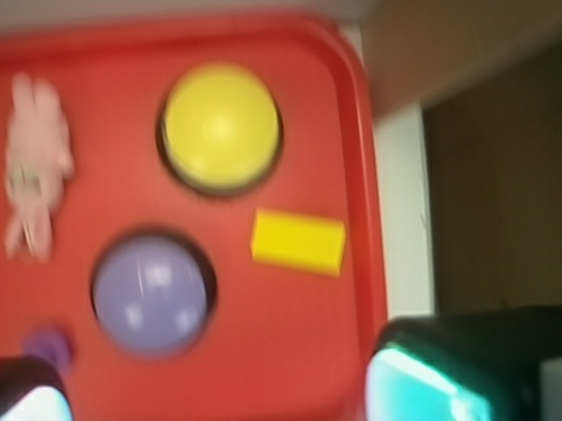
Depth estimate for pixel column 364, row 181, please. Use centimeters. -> 28.9 cm.
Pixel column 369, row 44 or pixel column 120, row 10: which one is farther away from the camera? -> Pixel column 369, row 44.
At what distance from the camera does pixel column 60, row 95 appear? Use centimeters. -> 26.2 cm.
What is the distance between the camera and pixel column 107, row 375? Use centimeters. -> 26.0 cm.
